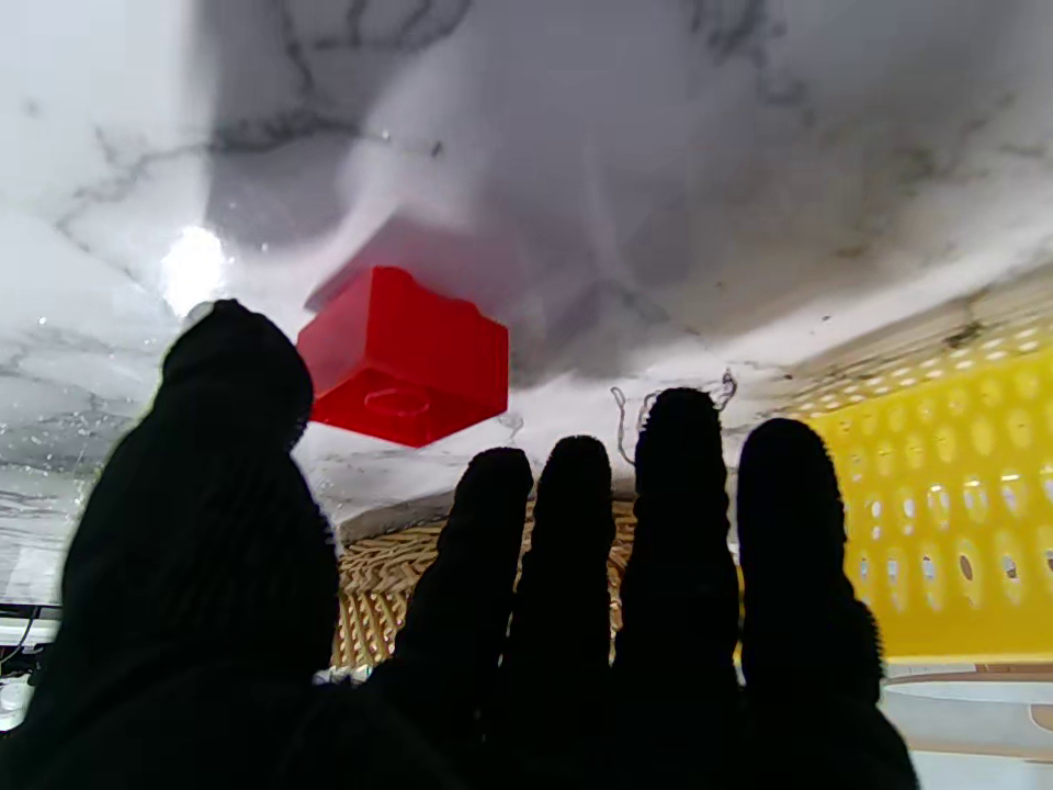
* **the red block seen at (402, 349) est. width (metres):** 0.043
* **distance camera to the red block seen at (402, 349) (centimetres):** 10.5
